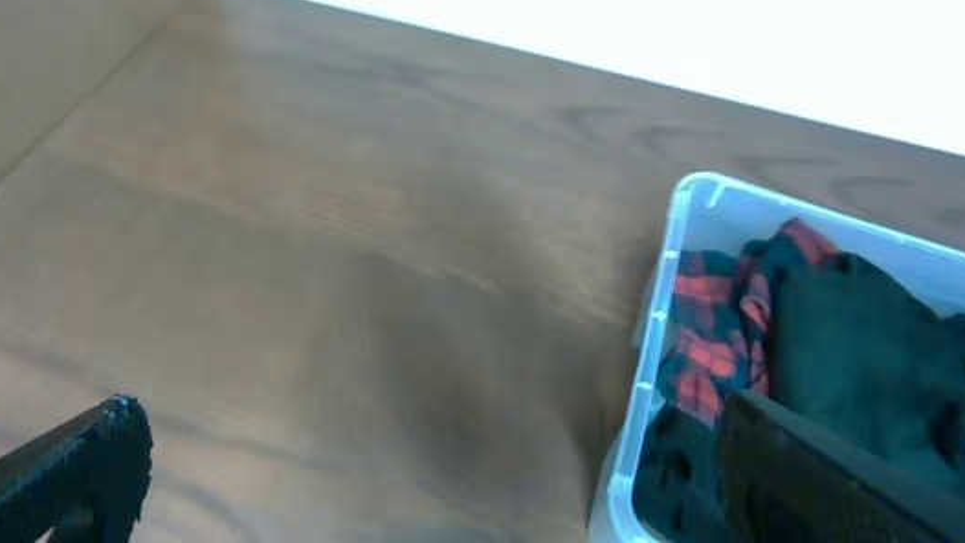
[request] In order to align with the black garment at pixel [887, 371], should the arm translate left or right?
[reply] Right
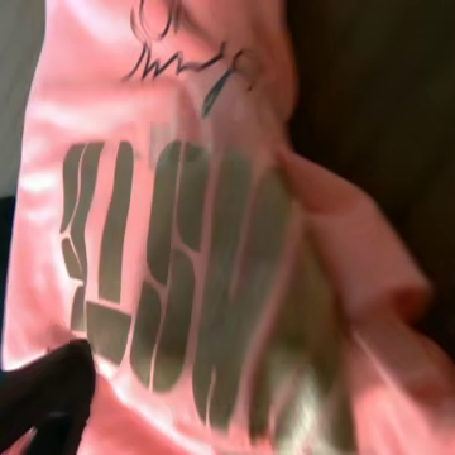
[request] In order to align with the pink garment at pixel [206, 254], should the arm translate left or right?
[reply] Left
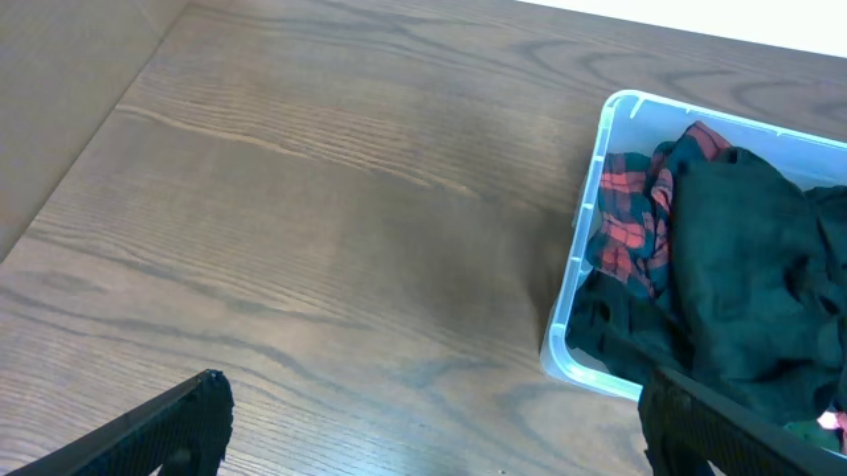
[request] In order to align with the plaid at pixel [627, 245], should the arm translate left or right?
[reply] Right
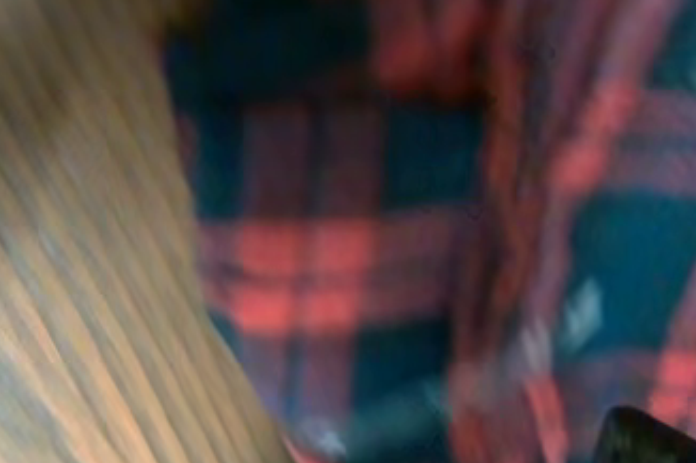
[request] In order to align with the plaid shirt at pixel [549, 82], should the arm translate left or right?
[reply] Right
